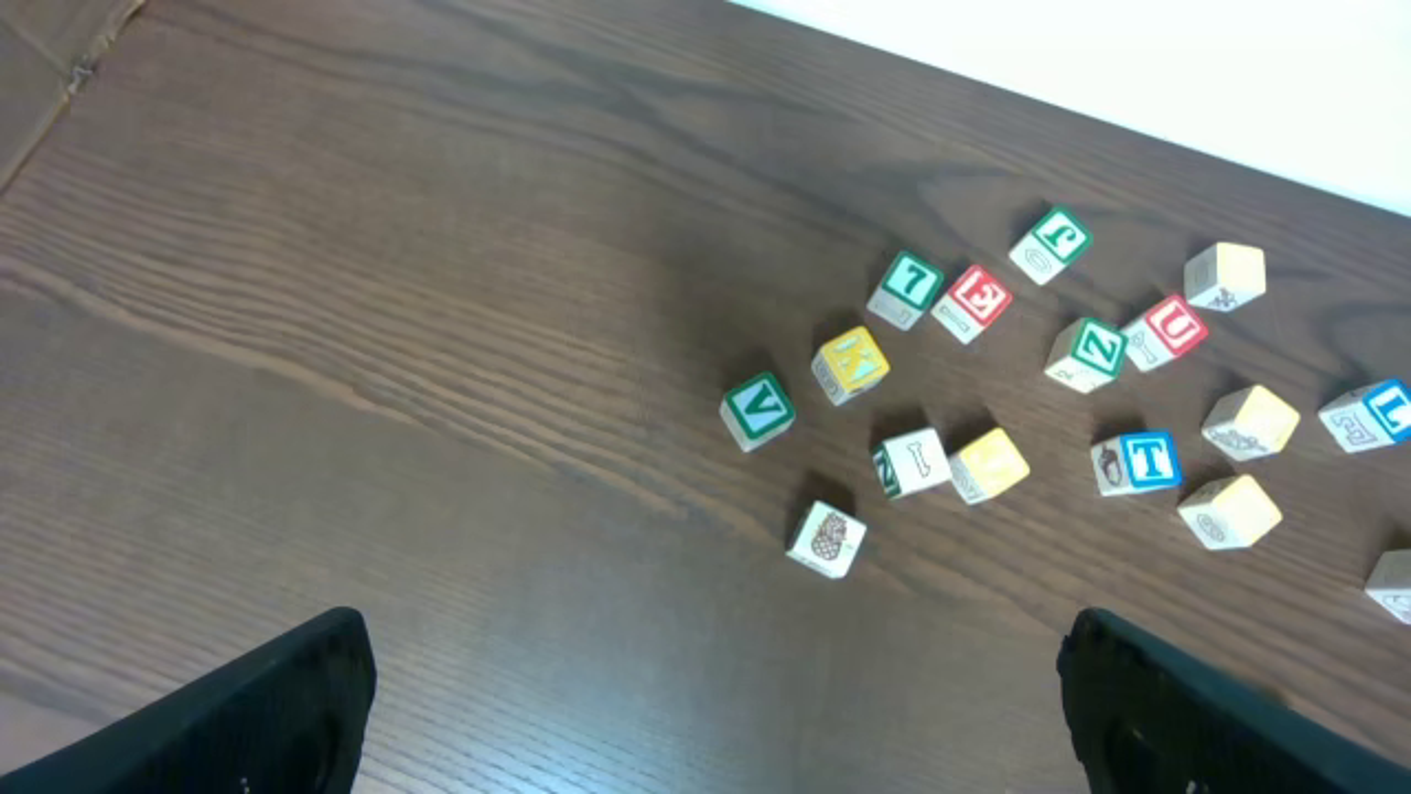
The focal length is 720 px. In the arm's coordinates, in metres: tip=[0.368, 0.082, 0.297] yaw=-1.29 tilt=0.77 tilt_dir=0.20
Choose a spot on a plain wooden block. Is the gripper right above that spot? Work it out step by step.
Plain wooden block: pixel (830, 532)
Spot straight below the gripper: (663, 631)
Gap right in the image ≈ 0.084 m
Gap up in the image ≈ 0.051 m
Image right, in the arm's axes = (cos(yaw), sin(yaw)) = (cos(-1.29), sin(-1.29)) = (0.277, -0.961)
Image up, in the arm's axes = (-sin(yaw), cos(yaw)) = (0.961, 0.277)
Move = gap right × image right + gap up × image up = 0.084 × (0.277, -0.961) + 0.051 × (0.961, 0.277) = (0.072, -0.067) m
New position = tip + move = (0.368, 0.082) + (0.072, -0.067) = (0.440, 0.015) m
Length of the move = √(0.072² + (-0.067)²) = 0.098 m
Lined up (within 0.02 m)? 0.098 ≥ 0.02, so no
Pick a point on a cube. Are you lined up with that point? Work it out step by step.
Cube: pixel (1231, 514)
Spot straight below the gripper: (663, 631)
Gap right in the image ≈ 0.309 m
Gap up in the image ≈ 0.064 m
Image right, in the arm's axes = (cos(yaw), sin(yaw)) = (cos(-1.29), sin(-1.29)) = (0.277, -0.961)
Image up, in the arm's axes = (-sin(yaw), cos(yaw)) = (0.961, 0.277)
Move = gap right × image right + gap up × image up = 0.309 × (0.277, -0.961) + 0.064 × (0.961, 0.277) = (0.147, -0.279) m
New position = tip + move = (0.368, 0.082) + (0.147, -0.279) = (0.515, -0.197) m
Length of the move = √(0.147² + (-0.279)²) = 0.315 m
Lined up (within 0.02 m)? 0.315 ≥ 0.02, so no
